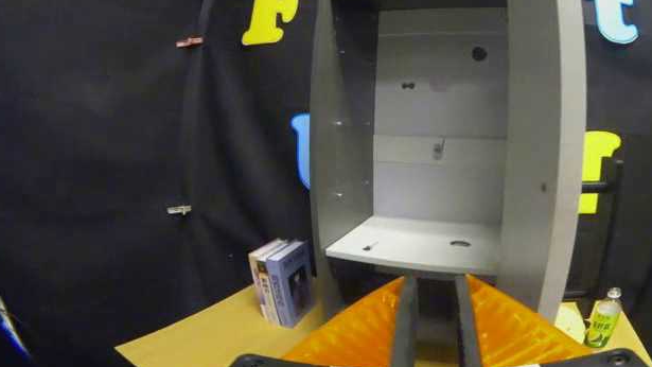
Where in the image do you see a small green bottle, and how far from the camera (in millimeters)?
[602,319], 493 millimeters

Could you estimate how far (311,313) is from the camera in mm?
916

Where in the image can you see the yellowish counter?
(196, 356)

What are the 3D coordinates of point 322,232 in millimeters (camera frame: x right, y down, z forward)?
(-9, 105, 650)

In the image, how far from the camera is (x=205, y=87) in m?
1.164

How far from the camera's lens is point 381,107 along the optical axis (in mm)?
821

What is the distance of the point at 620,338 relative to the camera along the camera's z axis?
49.8 cm

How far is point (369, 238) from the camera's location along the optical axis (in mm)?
712

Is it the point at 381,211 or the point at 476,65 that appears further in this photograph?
the point at 381,211

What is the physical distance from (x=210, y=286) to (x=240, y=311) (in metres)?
0.418

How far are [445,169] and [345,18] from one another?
0.452 metres

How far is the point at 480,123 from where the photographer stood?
716mm

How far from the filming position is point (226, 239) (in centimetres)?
125.4

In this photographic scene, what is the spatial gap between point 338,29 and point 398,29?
0.225 metres

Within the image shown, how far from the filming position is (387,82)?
2.625ft

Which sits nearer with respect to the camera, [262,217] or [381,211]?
[381,211]

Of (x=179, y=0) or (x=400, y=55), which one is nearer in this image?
(x=400, y=55)

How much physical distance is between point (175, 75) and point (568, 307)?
1471mm

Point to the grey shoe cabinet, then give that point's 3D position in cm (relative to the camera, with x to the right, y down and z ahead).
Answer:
(429, 107), at (23.9, -20.3, 76.5)

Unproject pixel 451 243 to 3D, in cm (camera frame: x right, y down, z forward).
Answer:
(24.0, 14.3, 65.5)
